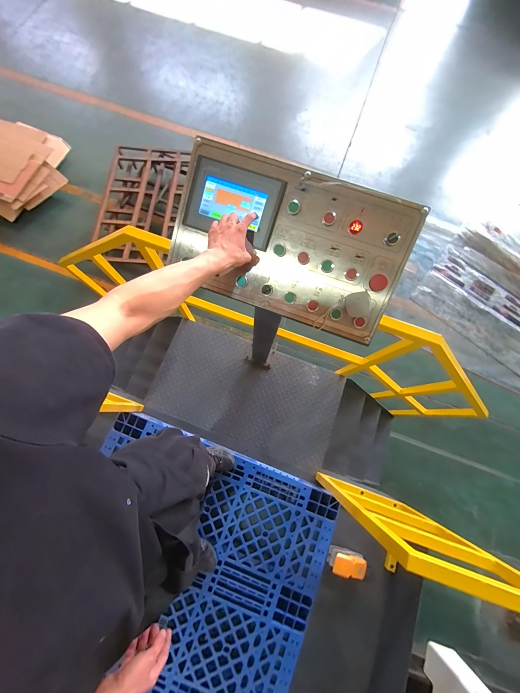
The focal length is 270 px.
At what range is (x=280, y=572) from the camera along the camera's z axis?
1403 millimetres

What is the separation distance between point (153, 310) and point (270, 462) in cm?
143.8

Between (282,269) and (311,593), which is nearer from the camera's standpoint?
(282,269)

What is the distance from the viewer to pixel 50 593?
207 millimetres

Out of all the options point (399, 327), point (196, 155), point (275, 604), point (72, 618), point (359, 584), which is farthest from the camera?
point (359, 584)

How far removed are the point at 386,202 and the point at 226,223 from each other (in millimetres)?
372

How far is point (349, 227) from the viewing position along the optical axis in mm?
640

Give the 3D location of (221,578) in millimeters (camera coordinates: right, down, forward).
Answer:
(-200, 1199, 1389)

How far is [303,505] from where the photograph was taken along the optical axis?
146.5 centimetres

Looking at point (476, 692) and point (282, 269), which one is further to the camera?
point (476, 692)

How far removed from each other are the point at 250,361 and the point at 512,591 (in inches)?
55.67

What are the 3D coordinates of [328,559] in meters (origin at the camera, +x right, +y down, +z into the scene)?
(0.391, 1.208, 1.525)

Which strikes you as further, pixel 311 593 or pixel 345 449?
pixel 345 449

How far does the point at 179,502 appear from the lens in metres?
0.45

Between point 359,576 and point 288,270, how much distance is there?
5.551 ft

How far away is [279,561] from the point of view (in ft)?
4.64

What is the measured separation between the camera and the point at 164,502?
16.97 inches

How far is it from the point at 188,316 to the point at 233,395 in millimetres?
646

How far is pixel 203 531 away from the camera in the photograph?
141.9cm

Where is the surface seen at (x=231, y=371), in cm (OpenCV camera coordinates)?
(-18.9, 16.5, 178.5)

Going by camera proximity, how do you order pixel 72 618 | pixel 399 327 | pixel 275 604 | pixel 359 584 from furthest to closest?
pixel 359 584 > pixel 275 604 > pixel 399 327 > pixel 72 618

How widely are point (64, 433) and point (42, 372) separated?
5.5 cm

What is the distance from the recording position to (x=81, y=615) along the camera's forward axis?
234 mm
